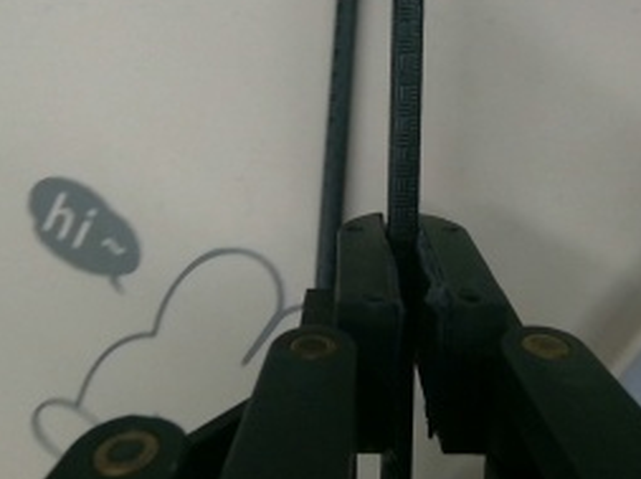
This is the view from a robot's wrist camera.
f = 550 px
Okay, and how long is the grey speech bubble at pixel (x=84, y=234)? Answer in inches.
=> Around 1.3 inches long.
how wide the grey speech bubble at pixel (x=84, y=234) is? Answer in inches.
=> I'd estimate 0.7 inches.
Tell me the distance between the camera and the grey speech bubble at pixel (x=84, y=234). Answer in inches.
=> The camera is 5.2 inches from the grey speech bubble at pixel (x=84, y=234).
